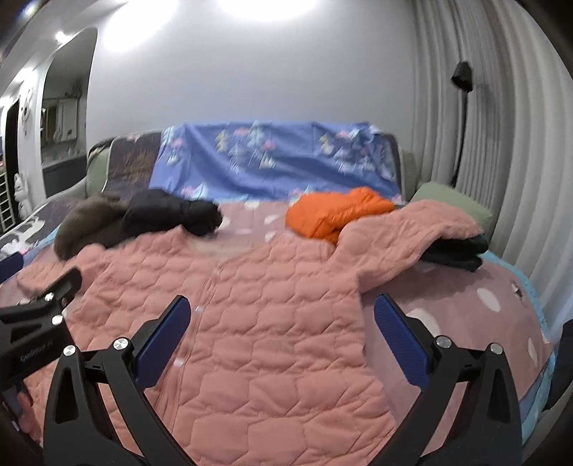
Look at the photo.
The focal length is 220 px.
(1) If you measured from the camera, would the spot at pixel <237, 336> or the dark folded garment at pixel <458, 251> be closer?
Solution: the spot at pixel <237, 336>
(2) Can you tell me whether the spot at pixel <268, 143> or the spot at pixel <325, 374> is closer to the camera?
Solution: the spot at pixel <325, 374>
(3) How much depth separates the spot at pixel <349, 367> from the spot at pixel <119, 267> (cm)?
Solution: roughly 11.8 centimetres
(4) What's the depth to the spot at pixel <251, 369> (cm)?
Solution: roughly 20.5 centimetres
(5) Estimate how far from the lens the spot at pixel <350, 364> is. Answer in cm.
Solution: roughly 20.6 centimetres
